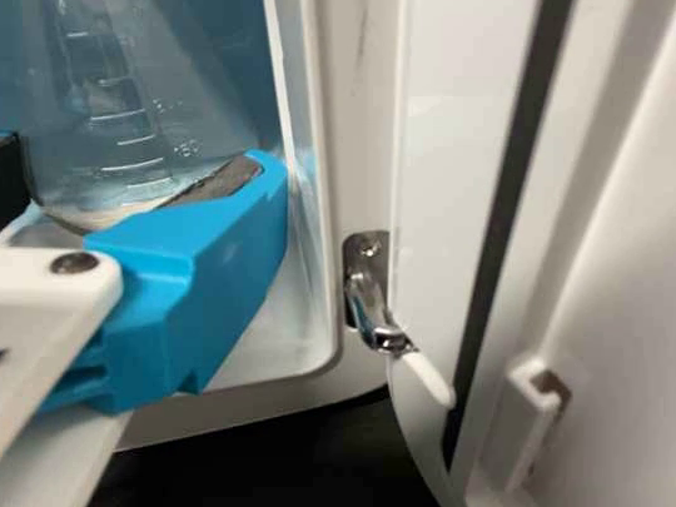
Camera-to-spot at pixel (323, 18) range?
9.0 cm
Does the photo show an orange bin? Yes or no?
no
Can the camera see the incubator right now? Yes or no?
yes
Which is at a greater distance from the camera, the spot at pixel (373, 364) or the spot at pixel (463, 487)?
the spot at pixel (373, 364)
